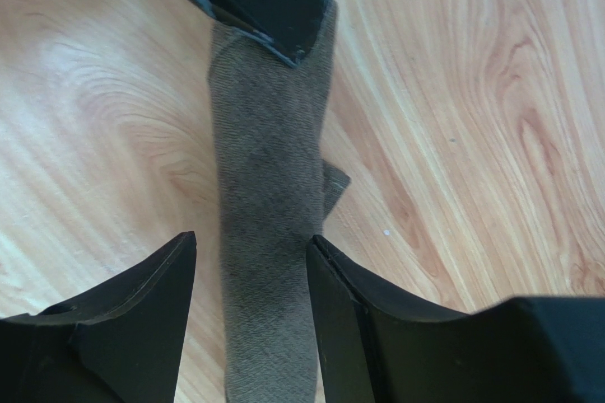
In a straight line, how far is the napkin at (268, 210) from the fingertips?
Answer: 1.5 cm
